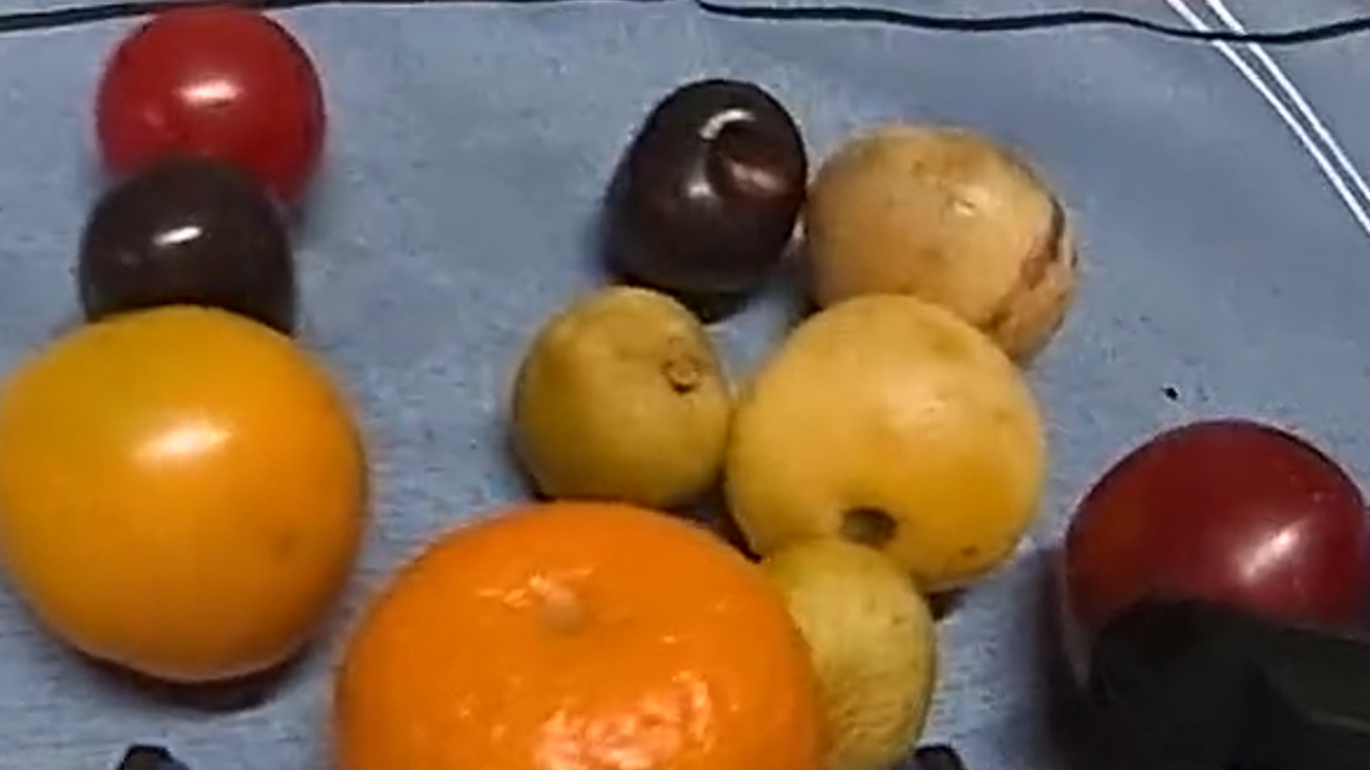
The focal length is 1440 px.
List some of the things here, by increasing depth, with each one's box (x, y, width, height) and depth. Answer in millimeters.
- yellow round fruit: [724, 295, 320, 299], 159 mm
- yellow round fruit: [508, 288, 225, 222], 162 mm
- red cherry tomato: [96, 5, 230, 199], 177 mm
- yellow round fruit: [803, 124, 274, 239], 179 mm

